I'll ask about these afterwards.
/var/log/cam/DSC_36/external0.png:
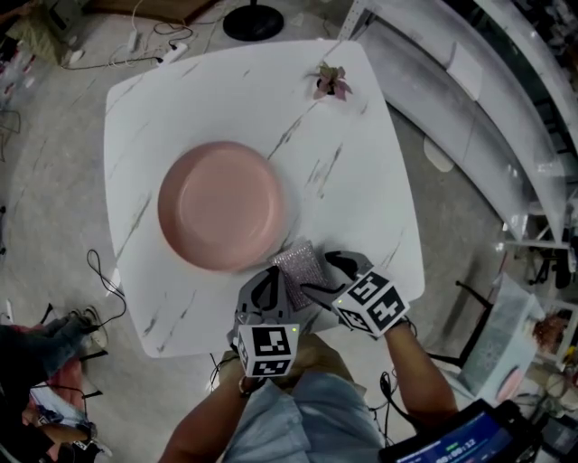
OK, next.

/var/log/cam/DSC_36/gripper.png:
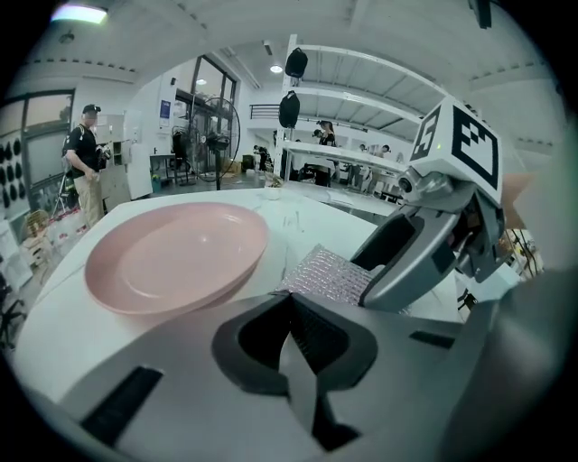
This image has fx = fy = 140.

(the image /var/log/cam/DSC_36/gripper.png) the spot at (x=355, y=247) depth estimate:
22.7 cm.
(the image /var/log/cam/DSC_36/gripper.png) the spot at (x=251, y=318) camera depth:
6.1 cm.
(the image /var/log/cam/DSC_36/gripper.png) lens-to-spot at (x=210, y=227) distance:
21.8 cm.
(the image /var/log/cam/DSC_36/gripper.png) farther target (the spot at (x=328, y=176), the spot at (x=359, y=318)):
The spot at (x=328, y=176).
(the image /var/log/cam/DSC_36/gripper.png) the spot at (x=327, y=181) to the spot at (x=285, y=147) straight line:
156.0 cm.
